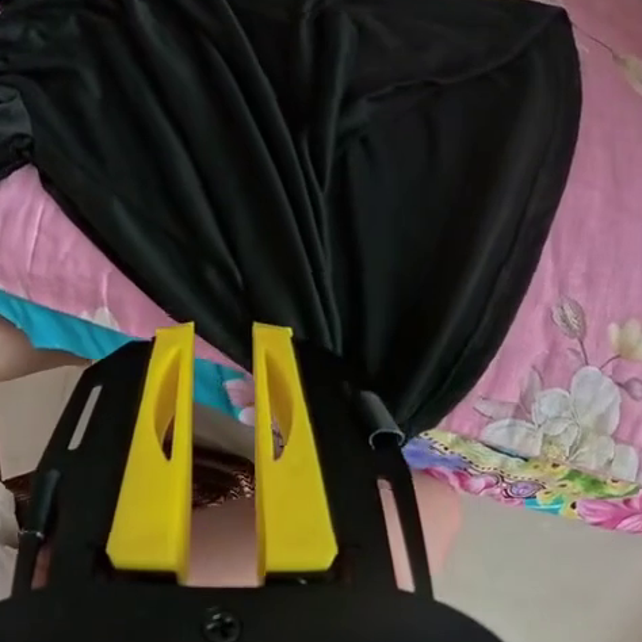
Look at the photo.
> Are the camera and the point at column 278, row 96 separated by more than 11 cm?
Yes
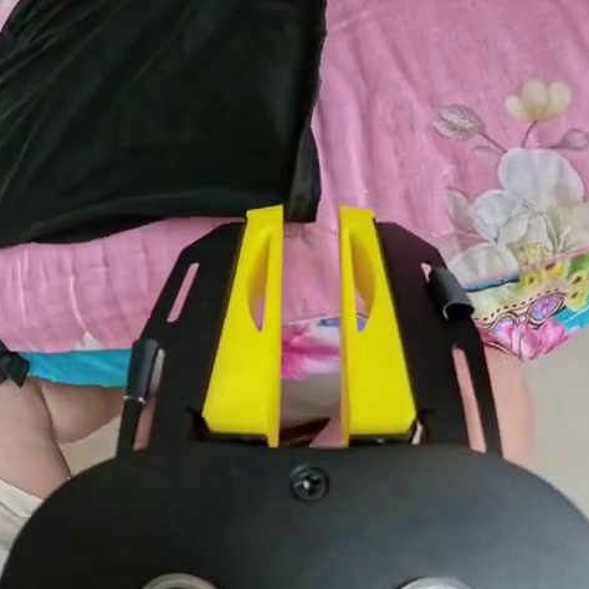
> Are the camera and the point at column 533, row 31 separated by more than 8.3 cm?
Yes
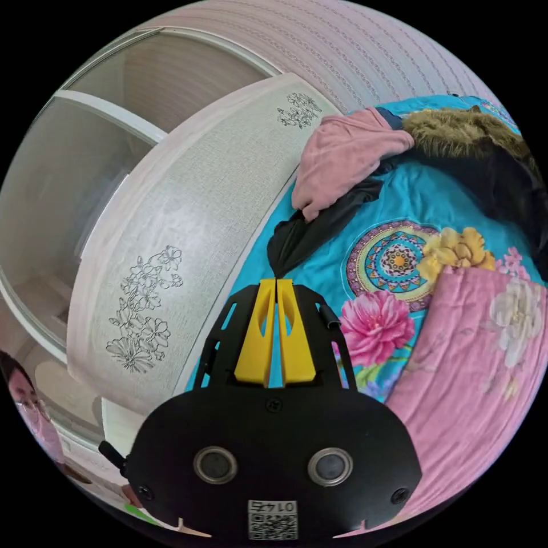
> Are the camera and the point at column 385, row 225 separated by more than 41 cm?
No
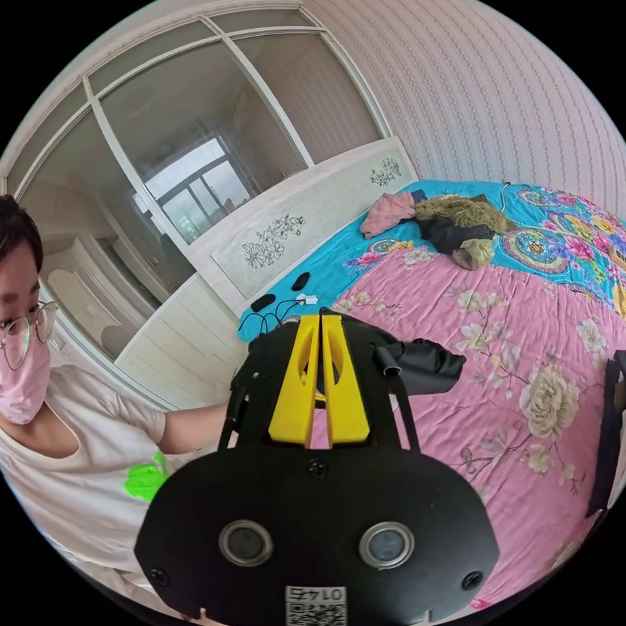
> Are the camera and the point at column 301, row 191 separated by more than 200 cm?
No
